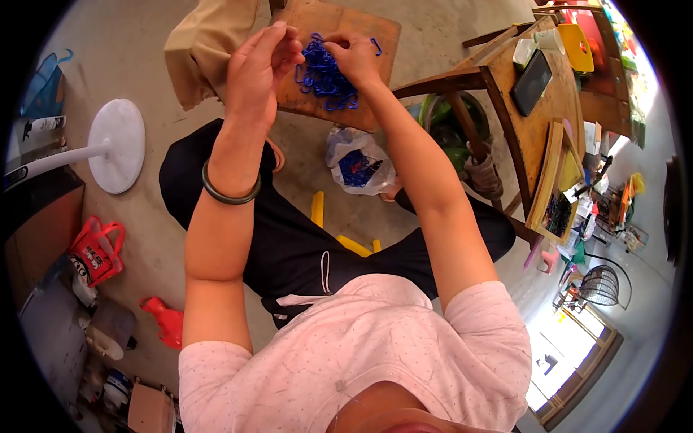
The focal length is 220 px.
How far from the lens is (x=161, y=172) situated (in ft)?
0.780

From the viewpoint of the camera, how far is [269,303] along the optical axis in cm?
38.3

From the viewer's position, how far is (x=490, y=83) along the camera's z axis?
0.290 metres

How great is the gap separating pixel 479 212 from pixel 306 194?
1.894 feet

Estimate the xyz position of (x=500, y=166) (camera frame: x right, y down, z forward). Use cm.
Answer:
(88.6, -25.9, 100.7)

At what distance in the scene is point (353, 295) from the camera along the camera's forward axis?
1.193 ft

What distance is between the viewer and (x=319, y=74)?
0.389 metres

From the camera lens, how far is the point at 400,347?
0.190 metres

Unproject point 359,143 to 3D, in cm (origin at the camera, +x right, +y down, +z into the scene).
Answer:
(3.9, -17.2, 53.9)

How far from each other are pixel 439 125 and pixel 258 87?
69.1 centimetres

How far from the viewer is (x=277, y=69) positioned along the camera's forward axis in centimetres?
21.5

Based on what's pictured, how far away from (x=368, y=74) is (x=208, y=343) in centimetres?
40.9

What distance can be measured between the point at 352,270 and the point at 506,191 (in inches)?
45.28

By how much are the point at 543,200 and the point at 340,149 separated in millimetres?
541

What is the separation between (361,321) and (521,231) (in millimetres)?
589

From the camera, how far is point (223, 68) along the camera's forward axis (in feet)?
0.565

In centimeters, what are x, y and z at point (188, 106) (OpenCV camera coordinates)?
(-19.2, -13.0, 20.1)

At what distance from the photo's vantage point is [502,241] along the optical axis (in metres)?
0.528
